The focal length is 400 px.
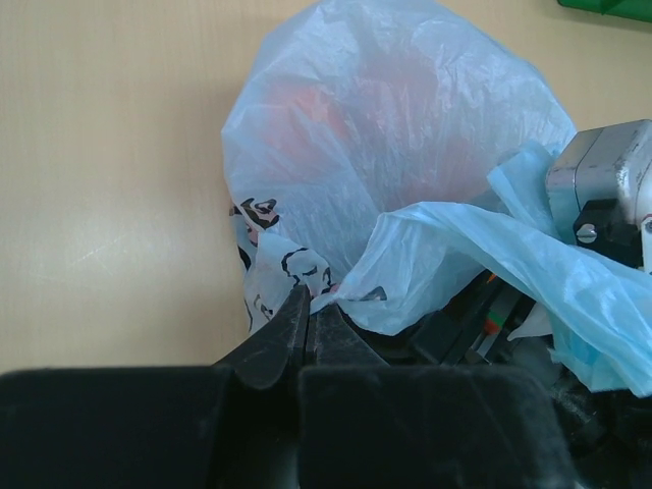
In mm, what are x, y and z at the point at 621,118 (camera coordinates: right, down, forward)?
(319, -143, 429)

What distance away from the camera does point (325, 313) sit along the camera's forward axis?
0.112 meters

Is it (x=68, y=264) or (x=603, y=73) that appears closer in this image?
(x=68, y=264)

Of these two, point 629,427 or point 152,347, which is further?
point 152,347

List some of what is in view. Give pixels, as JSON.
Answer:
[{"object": "orange-red fruit", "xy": [317, 107]}, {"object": "light blue plastic bag", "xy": [408, 173]}]

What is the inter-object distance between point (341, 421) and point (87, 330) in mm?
273

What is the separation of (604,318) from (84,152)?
0.968ft

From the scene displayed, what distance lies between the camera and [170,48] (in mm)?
284

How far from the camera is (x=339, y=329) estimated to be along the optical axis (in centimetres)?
10.0

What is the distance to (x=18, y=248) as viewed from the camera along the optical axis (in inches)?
9.63

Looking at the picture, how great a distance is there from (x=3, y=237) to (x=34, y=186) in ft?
0.118

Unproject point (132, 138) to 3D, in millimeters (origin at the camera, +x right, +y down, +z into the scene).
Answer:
(-134, -77, 271)

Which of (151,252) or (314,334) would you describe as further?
(151,252)

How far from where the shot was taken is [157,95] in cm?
27.8

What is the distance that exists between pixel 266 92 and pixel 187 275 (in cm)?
13.3

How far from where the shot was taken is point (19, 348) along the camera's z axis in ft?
0.790

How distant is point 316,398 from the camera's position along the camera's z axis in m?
0.033

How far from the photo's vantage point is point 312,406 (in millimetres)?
33
